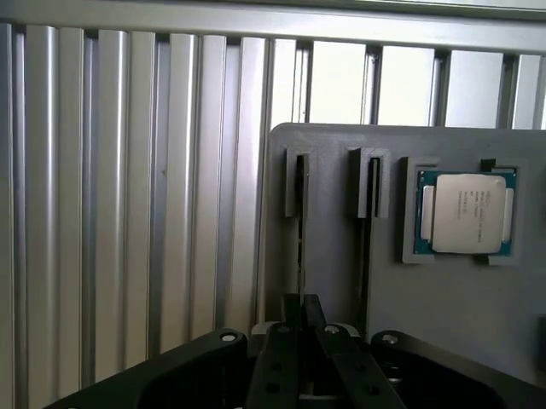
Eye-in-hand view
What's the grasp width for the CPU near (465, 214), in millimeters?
51
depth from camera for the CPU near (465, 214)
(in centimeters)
17.4
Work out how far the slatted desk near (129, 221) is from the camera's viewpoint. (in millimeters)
196
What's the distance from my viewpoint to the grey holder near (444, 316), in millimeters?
192
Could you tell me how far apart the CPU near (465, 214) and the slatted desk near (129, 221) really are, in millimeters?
186
